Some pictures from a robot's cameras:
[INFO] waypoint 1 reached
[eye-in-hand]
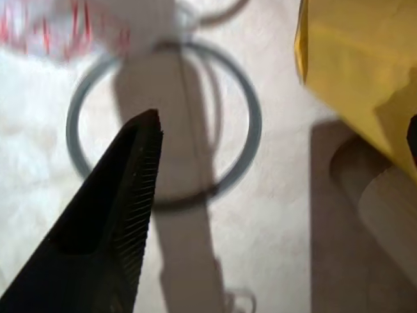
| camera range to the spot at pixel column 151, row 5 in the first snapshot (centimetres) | 47.4 |
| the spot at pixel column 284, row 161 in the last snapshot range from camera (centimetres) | 63.1 |
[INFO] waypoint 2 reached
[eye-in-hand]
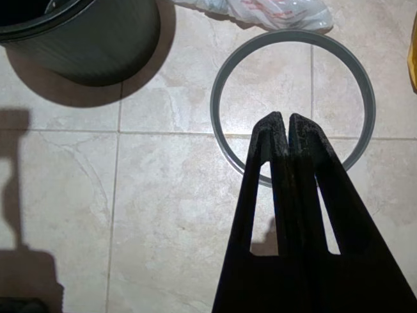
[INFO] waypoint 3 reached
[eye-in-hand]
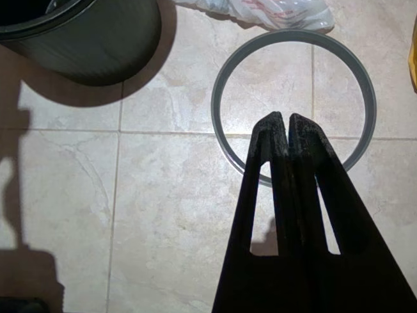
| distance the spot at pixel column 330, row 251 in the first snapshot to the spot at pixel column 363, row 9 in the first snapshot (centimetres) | 50.7 |
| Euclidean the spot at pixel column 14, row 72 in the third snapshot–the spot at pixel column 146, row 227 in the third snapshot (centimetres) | 33.1 |
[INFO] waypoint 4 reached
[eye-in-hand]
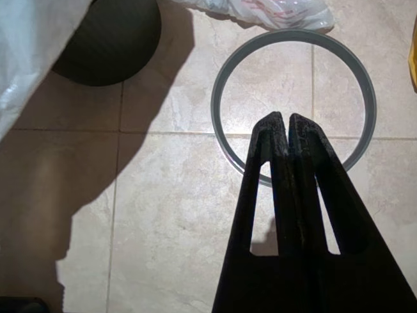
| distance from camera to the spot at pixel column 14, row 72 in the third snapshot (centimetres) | 69.7 |
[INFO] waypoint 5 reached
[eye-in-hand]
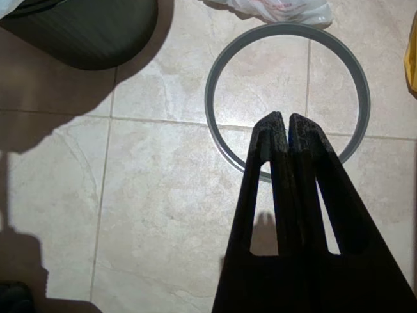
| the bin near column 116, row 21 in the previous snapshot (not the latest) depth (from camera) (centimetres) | 49.3 |
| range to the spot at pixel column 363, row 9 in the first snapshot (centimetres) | 37.9 |
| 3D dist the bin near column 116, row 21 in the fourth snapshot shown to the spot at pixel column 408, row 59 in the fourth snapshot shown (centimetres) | 44.0 |
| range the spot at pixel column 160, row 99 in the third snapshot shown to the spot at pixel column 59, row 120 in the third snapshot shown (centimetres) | 16.3 |
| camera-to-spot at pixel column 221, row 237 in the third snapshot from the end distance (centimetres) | 63.2 |
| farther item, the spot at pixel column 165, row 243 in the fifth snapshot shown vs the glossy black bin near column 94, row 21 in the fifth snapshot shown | spot at pixel column 165, row 243 in the fifth snapshot shown |
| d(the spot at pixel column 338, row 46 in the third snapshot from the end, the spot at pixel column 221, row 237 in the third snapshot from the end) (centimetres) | 34.8 |
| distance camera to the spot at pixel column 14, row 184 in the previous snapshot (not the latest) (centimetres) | 68.0 |
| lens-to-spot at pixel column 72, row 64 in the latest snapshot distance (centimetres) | 64.0 |
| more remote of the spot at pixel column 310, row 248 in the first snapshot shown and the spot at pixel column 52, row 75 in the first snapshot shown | spot at pixel column 310, row 248 in the first snapshot shown |
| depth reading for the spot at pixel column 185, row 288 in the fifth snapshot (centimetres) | 62.8 |
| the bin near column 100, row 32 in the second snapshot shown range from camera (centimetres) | 48.6 |
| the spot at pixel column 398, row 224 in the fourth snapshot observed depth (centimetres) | 60.1 |
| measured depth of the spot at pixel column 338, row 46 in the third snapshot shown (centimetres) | 62.7 |
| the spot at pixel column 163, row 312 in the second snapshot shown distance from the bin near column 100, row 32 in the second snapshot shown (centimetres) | 40.7 |
